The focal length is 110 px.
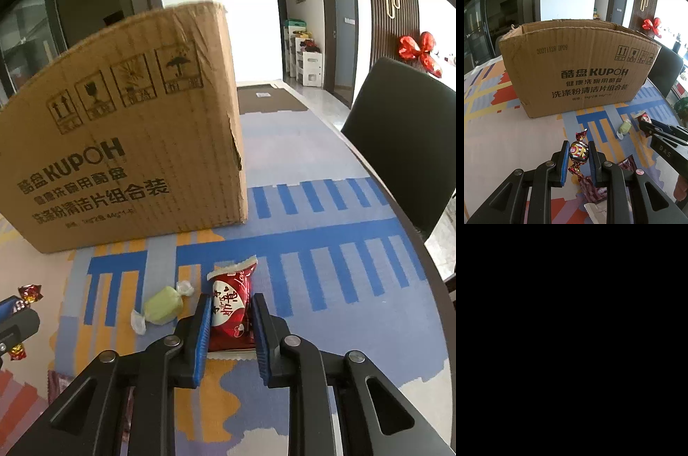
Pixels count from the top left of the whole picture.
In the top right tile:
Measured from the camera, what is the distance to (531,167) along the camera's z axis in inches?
5.45

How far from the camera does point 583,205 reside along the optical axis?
0.355 feet

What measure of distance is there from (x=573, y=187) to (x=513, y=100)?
0.718ft

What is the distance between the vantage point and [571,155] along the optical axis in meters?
0.10

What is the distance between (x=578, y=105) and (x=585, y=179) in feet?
0.41

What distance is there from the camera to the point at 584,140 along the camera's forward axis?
17.0 centimetres

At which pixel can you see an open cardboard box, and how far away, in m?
[579,68], 0.125 m

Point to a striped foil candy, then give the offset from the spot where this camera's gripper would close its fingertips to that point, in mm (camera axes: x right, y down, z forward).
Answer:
[578,152], offset (0, 0, -26)

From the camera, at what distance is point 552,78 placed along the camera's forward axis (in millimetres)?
127

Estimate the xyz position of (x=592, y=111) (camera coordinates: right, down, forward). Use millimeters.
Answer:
(33, -1, 206)

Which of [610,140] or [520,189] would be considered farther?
[610,140]

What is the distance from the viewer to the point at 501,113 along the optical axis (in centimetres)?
19.6

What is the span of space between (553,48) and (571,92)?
0.245 ft

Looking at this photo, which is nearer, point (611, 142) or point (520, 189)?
point (520, 189)

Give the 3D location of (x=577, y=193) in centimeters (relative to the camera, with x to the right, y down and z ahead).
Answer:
(0.1, 11.6, 12.0)

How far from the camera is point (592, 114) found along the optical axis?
202mm

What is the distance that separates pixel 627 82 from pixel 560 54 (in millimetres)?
125

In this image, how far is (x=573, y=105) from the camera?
0.19 metres

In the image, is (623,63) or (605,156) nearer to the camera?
(605,156)
